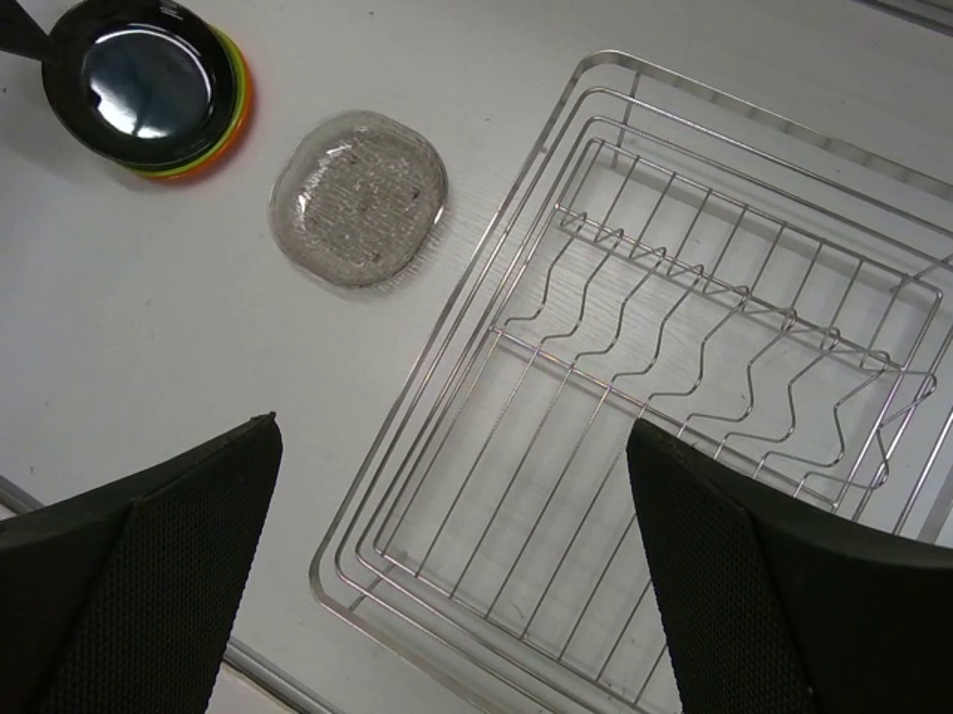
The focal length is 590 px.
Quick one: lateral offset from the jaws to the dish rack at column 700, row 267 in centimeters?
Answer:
17.8 centimetres right, roughly.
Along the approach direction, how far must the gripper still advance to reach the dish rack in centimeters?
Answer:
Still 26.5 centimetres.
